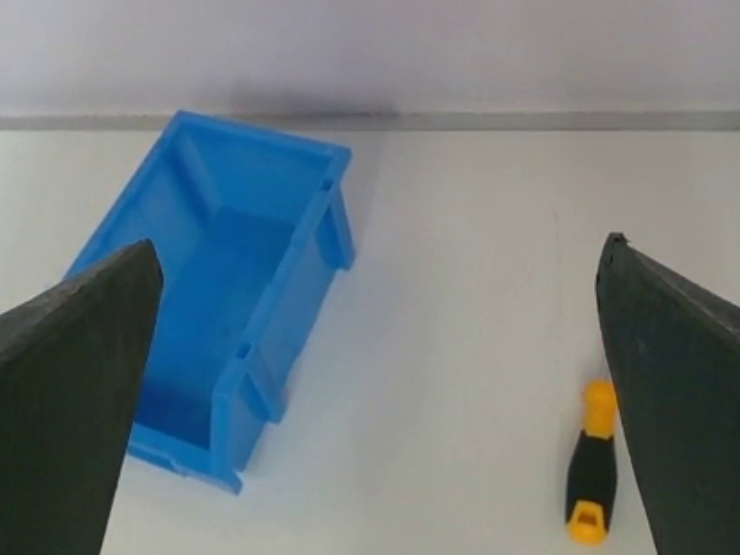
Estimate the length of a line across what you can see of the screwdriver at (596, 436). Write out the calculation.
Physical span ~ 10.8 cm
Endpoints: (584, 543), (604, 379)
Span in pixels = sqrt((604 - 584)**2 + (543 - 379)**2) = 165 px
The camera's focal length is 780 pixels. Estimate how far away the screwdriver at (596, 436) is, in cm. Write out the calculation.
Depth = focal length * physical span / span in pixels = 780 * 10.8 / 165 = 51.1 cm
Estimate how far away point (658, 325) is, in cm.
11.5
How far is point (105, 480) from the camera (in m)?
0.119
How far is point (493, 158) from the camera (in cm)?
69.8
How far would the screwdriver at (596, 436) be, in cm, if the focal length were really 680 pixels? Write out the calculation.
Depth = focal length * physical span / span in pixels = 680 * 10.8 / 165 = 44.5 cm
